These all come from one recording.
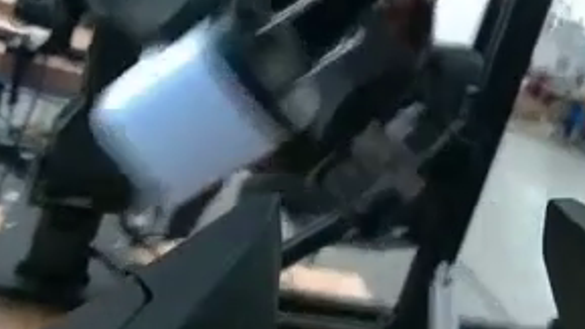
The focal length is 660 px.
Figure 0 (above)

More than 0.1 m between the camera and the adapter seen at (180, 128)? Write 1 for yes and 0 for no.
1

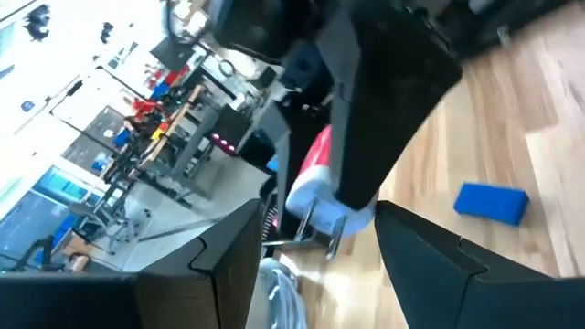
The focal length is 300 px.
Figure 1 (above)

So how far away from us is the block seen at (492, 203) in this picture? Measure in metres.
0.303 m

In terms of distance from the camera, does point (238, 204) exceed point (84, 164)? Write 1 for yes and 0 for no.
0

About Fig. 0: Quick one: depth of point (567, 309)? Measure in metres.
0.095 m

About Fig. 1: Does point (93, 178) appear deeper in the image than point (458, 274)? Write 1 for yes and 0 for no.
1

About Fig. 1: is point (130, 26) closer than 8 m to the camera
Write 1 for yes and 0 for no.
1

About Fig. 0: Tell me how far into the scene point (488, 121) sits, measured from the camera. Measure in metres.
0.627 m

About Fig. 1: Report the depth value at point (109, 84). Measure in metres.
3.813 m

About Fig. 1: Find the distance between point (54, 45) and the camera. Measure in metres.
3.526 m

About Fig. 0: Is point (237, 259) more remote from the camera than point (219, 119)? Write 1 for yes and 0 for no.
0

